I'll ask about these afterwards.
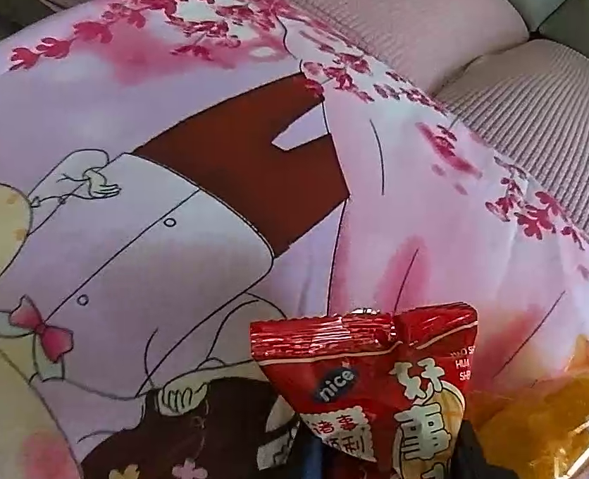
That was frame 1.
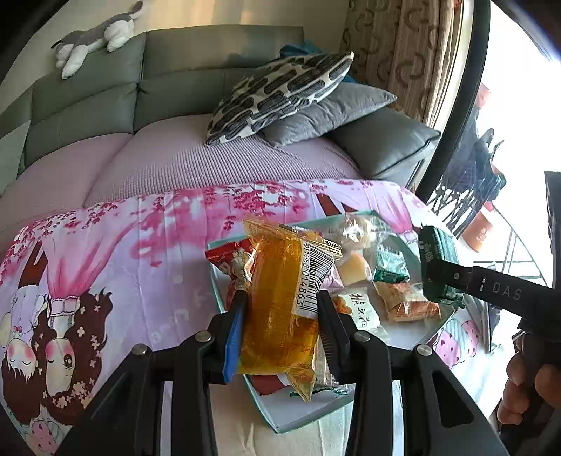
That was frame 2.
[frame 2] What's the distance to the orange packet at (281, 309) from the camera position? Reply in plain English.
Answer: The orange packet at (281, 309) is at a depth of 0.10 metres.
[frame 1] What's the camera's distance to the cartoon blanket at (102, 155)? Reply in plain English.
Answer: The estimated depth of the cartoon blanket at (102, 155) from the camera is 0.17 metres.
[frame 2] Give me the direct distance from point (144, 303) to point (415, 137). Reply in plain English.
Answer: Measured in 3D, the distance from point (144, 303) to point (415, 137) is 0.72 metres.
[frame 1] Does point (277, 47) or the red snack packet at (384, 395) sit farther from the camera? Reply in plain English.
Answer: Measured from the camera, the farther of point (277, 47) and the red snack packet at (384, 395) is point (277, 47).
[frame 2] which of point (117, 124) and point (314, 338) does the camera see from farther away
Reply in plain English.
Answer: Depth comparison of point (117, 124) and point (314, 338): the farther is point (117, 124).
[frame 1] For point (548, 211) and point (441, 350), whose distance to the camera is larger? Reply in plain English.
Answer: Comparing how far point (548, 211) and point (441, 350) are from the camera, the farther is point (548, 211).
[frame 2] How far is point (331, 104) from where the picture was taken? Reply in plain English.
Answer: Point (331, 104) has a depth from the camera of 0.50 metres.
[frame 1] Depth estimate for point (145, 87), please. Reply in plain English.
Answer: The picture puts point (145, 87) at a depth of 0.20 metres.
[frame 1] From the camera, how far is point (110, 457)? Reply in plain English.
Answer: The depth of point (110, 457) is 0.12 metres.
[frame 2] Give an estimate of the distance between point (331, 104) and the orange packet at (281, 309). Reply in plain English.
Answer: Point (331, 104) and the orange packet at (281, 309) sit about 0.59 metres from each other.
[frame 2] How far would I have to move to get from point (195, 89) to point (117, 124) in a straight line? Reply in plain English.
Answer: Between point (195, 89) and point (117, 124), the distance is 0.38 metres.
